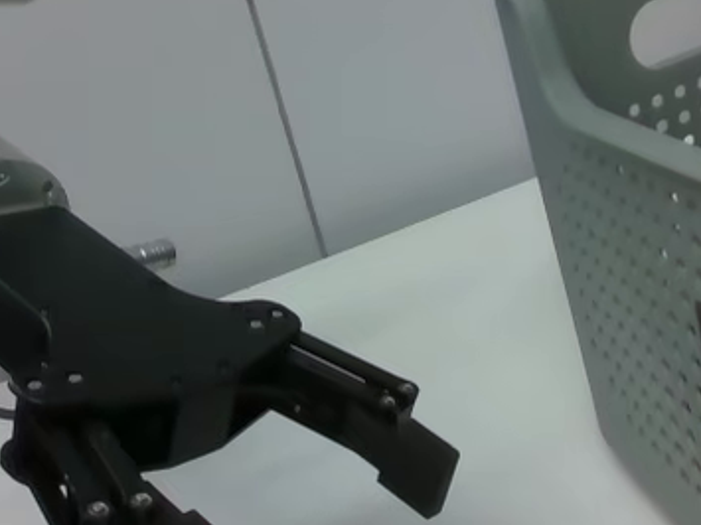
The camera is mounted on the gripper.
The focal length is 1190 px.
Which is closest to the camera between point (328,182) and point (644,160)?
point (644,160)
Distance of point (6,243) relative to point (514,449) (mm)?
237
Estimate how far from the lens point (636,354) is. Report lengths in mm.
387
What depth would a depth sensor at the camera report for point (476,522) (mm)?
455
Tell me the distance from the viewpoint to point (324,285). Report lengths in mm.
700
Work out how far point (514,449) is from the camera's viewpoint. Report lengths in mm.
493
